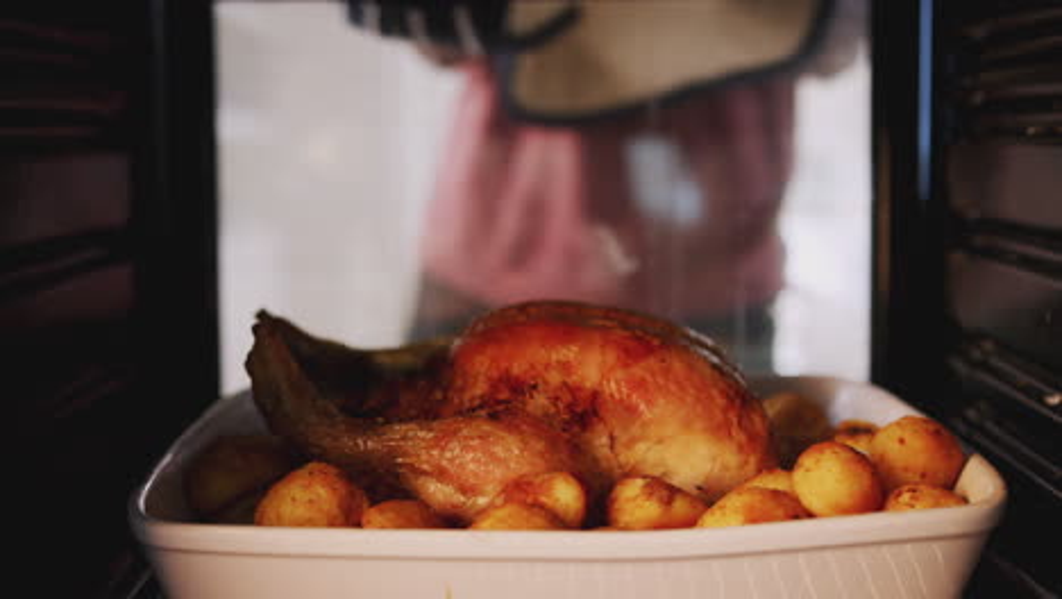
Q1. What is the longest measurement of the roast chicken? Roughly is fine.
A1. 24 cm

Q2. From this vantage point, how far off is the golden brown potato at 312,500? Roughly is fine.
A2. 74 cm

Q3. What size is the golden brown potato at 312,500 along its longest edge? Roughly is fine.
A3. 5 cm

